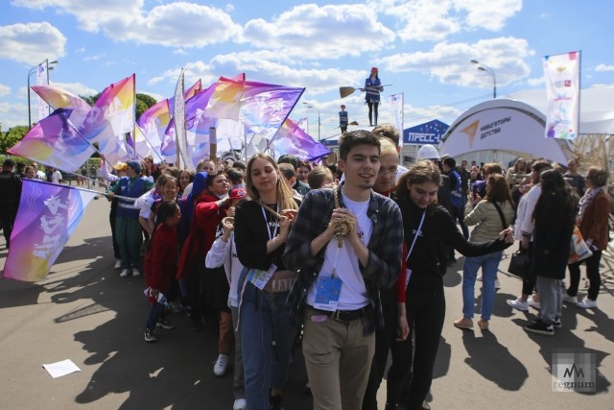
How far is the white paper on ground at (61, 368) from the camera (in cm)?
416.8
